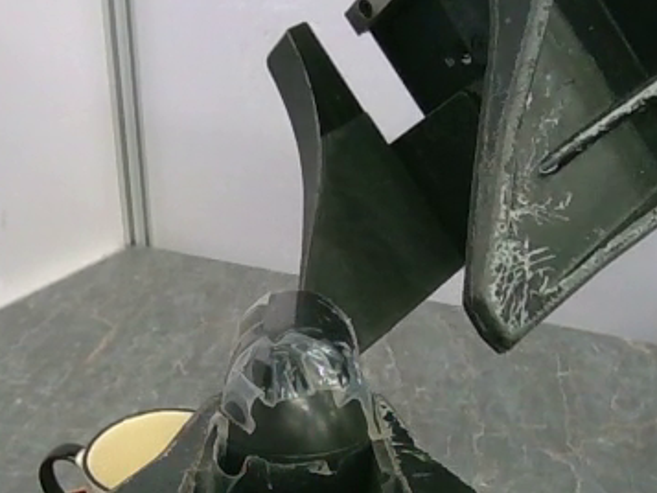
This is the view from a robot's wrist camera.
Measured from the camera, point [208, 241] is 0.985 m away.
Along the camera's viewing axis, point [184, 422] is 0.431 m out.
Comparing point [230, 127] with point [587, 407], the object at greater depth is point [230, 127].
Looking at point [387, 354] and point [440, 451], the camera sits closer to point [440, 451].
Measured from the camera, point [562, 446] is 0.564 m away.
